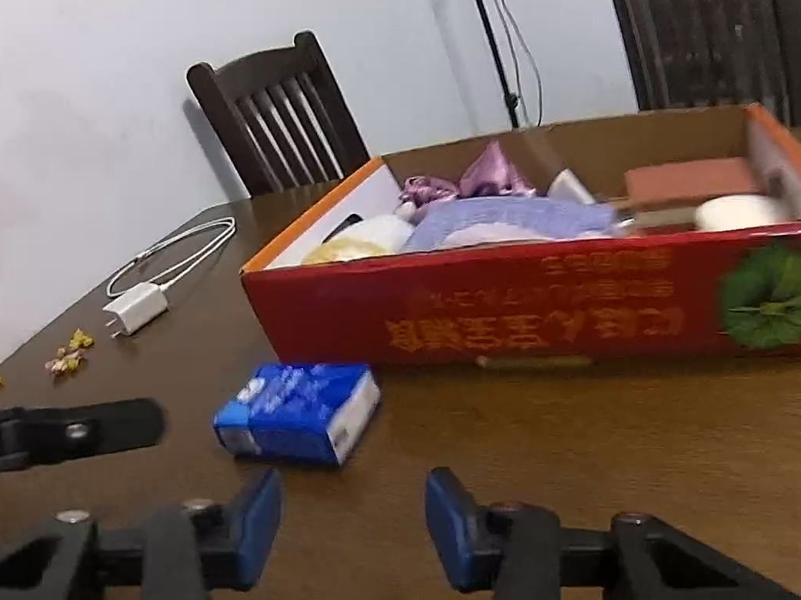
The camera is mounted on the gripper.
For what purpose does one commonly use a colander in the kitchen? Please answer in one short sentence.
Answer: A colander is commonly used to drain water from food such as pasta.
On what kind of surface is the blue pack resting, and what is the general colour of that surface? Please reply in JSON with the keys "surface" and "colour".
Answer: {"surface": "table", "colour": "brown"}
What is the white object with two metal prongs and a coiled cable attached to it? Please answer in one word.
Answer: Charger
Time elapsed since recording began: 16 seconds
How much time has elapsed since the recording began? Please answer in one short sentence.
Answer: 16 seconds have elapsed since the recording began.
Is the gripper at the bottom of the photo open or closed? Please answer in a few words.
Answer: The gripper is open.
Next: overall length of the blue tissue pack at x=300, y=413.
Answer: 3.3 inches
